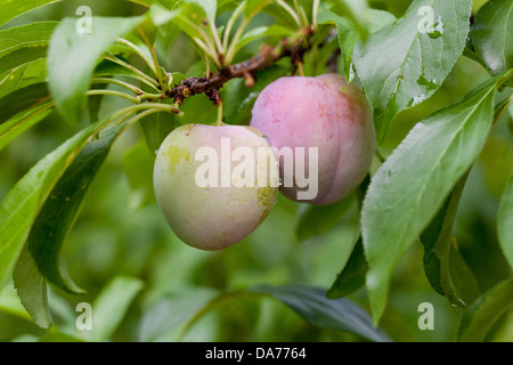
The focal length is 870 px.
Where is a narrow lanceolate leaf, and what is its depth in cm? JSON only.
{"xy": [66, 210], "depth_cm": 30.2}
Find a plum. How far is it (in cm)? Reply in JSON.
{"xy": [319, 129], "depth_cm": 31.2}
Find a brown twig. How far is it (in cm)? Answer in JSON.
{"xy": [242, 70], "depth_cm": 28.6}
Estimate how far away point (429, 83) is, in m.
0.290
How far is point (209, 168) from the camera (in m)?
0.287
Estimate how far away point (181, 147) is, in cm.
29.1
